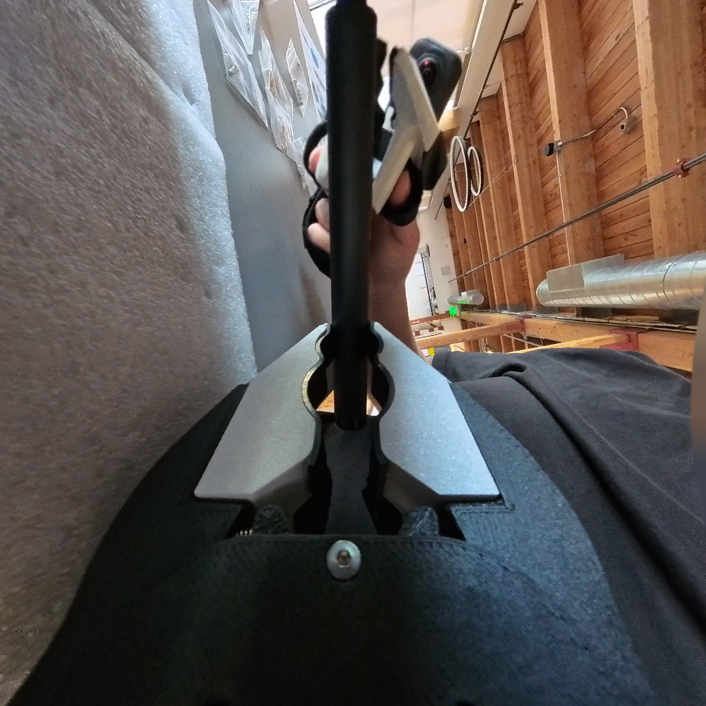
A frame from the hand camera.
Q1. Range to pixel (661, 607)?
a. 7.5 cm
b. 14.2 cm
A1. b

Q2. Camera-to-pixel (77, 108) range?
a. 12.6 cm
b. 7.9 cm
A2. b

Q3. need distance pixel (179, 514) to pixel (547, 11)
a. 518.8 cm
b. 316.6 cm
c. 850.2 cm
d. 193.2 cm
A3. a

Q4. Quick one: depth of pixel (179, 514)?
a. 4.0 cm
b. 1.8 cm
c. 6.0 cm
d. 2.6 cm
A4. c

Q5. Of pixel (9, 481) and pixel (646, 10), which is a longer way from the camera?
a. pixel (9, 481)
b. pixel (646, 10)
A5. b

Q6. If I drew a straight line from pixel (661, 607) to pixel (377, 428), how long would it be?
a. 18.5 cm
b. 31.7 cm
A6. a

